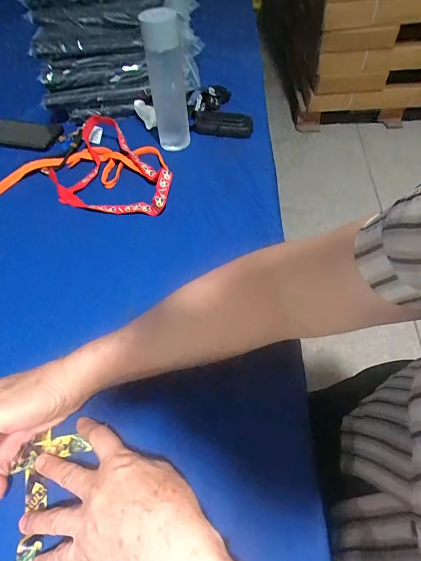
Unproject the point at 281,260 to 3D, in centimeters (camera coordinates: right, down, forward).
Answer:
(6.0, -1.7, 28.7)

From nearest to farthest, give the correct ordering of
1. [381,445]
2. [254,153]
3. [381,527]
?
[381,527] → [381,445] → [254,153]

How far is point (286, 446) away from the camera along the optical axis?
1.194ft

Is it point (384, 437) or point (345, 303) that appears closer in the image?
point (345, 303)

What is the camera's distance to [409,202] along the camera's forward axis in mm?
225

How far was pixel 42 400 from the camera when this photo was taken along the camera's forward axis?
285mm

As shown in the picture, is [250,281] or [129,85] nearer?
[250,281]

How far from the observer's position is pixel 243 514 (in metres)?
0.309

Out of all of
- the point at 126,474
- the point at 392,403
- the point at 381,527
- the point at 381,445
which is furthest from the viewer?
the point at 392,403

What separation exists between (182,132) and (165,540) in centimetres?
59.9

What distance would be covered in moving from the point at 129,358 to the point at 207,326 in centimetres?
8.0

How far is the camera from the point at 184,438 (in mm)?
347

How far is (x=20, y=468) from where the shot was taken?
12.76 inches

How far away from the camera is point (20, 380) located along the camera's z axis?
0.292 m

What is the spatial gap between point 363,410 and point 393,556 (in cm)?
14.0

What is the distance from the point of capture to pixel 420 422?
216mm

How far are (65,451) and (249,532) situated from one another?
0.635 feet

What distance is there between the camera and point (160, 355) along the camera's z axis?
322 millimetres

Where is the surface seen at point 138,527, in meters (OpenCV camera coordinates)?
(-0.052, 0.178, 0.236)

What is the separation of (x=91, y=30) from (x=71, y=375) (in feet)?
2.137

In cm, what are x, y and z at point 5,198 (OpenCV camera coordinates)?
(-35.5, -14.2, 57.9)

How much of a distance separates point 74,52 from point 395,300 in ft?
2.311

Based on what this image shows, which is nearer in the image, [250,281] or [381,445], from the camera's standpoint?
[250,281]
